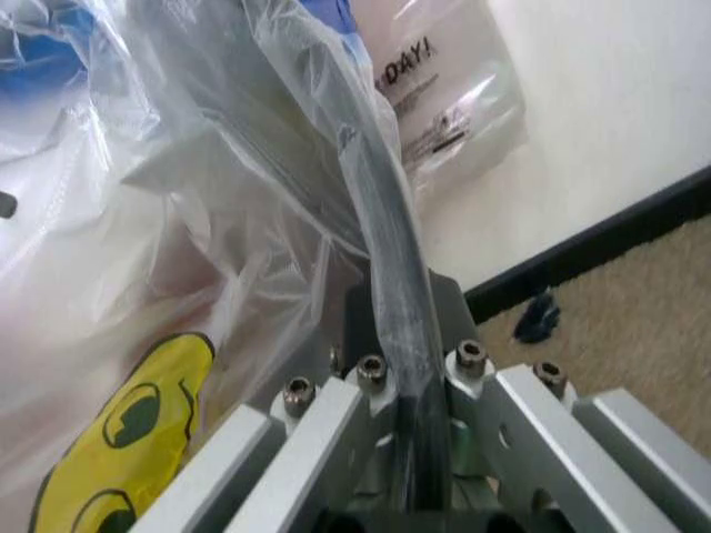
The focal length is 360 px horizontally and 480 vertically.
**Question:** the spot at pixel (533, 174) or the spot at pixel (436, 390) nearer to camera
**Answer:** The spot at pixel (436, 390) sits closer.

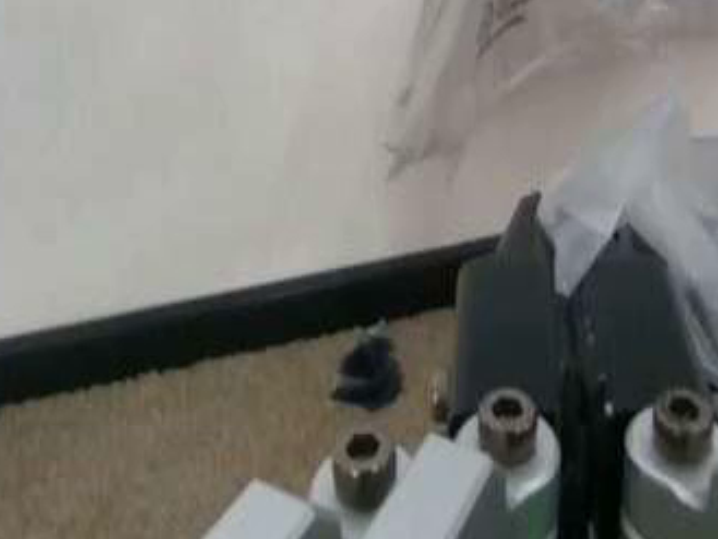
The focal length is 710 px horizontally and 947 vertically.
**Question:** the spot at pixel (407, 343) or the spot at pixel (31, 175) nearer to camera
**Answer:** The spot at pixel (31, 175) sits closer.

